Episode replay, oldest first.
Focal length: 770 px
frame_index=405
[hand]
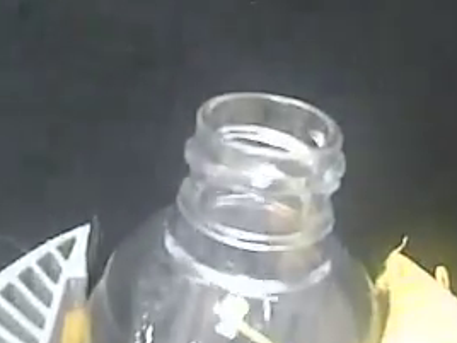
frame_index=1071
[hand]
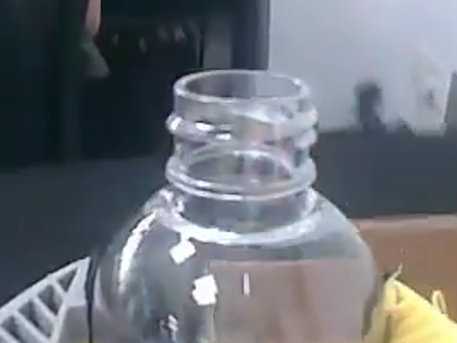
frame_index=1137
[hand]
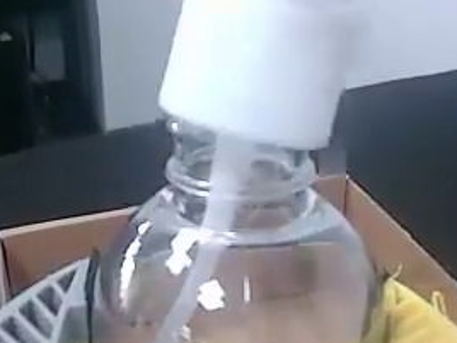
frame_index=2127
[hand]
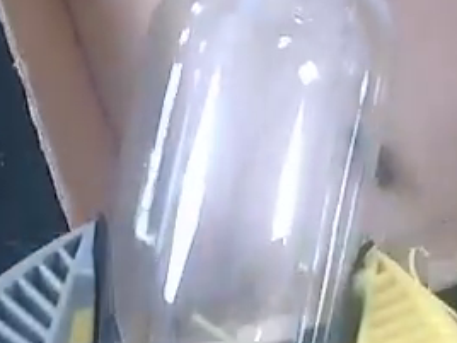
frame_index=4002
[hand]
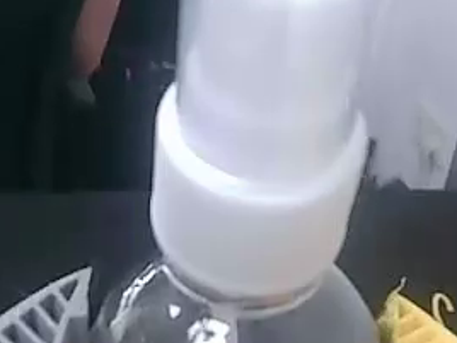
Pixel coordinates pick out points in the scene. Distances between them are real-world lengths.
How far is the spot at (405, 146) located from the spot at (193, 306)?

They're about 136.8 centimeters apart.

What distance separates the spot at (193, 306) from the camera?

I'd say 10.1 centimeters.

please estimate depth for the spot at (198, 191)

Somewhere near 9.1 centimeters.

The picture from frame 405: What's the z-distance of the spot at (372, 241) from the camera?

About 20.5 centimeters.

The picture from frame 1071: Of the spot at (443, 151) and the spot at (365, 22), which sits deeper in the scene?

The spot at (365, 22).

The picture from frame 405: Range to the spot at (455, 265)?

That's 20.6 centimeters.

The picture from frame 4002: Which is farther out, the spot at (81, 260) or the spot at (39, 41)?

That's the spot at (39, 41).

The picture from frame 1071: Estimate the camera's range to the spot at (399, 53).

Somewhere near 149.2 centimeters.

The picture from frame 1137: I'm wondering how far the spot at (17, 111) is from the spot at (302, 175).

About 159.0 centimeters apart.

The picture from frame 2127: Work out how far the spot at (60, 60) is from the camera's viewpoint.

Approximately 22.1 centimeters.

